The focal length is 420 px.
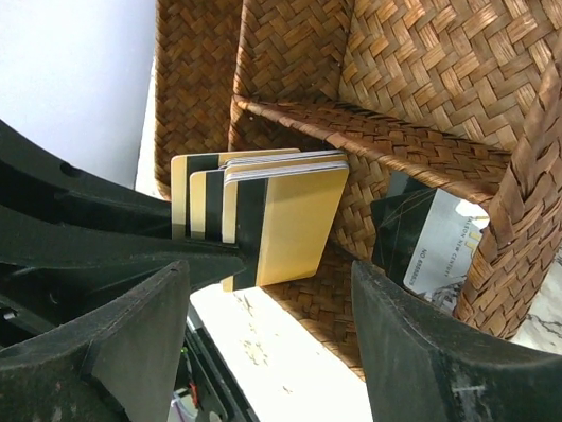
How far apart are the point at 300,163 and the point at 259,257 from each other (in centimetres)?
5.0

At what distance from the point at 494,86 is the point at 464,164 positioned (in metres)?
0.063

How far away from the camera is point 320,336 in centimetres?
20.2

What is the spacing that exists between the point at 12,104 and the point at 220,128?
0.306 metres

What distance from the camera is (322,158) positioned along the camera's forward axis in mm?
190

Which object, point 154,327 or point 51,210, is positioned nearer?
point 154,327

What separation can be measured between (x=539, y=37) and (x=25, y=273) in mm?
231

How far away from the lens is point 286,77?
9.64 inches

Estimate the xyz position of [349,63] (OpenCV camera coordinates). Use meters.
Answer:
(0.043, -0.093, 0.260)

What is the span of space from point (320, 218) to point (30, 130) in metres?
0.471

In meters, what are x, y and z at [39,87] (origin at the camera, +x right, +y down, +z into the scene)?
(-0.286, -0.147, 0.493)

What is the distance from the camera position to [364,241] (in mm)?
272

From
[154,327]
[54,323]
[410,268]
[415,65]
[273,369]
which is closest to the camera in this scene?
[154,327]

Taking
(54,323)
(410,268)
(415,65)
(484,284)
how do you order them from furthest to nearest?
(410,268), (415,65), (54,323), (484,284)

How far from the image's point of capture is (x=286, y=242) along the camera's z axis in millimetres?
204

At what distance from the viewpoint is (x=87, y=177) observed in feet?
0.583

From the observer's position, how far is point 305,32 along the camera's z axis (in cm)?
23.8

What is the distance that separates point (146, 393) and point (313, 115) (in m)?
0.154

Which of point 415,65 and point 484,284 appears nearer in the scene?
point 484,284

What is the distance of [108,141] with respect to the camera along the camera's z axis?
59.1 cm

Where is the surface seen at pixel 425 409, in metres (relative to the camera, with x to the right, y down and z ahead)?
(0.024, 0.033, 0.068)

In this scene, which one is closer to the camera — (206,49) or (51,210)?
(51,210)

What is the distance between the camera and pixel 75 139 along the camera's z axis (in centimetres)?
56.2
